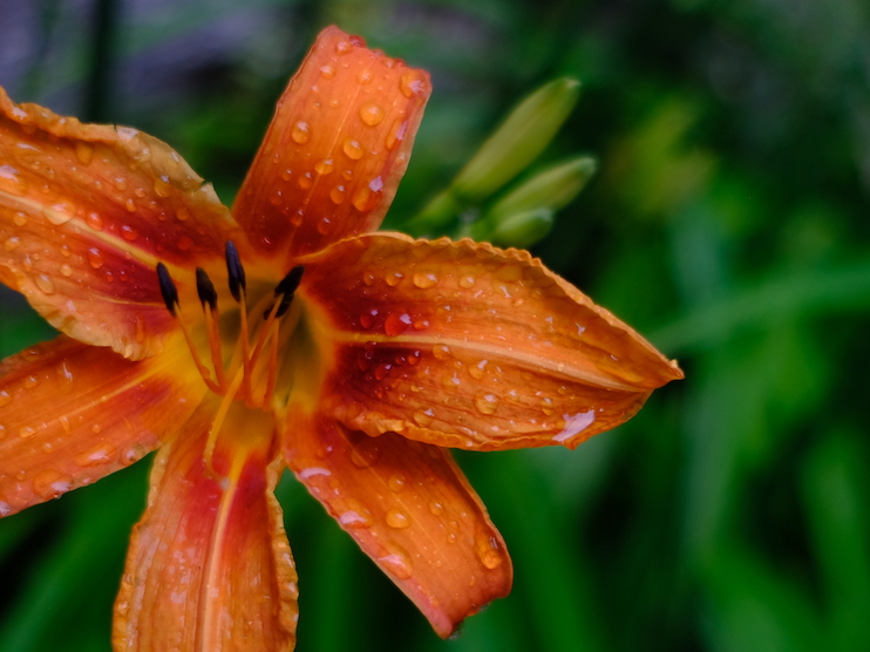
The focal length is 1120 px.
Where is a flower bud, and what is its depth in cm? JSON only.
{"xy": [517, 140], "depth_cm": 16.5}
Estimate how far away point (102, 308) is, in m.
0.145
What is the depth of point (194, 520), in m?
0.145
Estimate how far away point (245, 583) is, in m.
0.140
